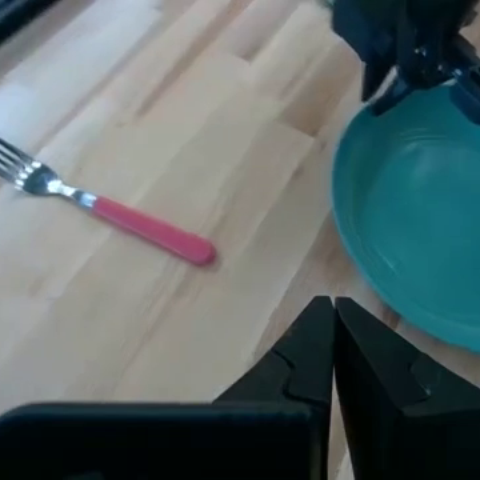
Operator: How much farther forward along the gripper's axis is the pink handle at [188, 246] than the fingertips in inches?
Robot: 8.0in
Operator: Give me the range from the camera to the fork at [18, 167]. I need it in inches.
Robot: 12.7in
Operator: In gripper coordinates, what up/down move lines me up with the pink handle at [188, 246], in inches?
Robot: 2.2in down
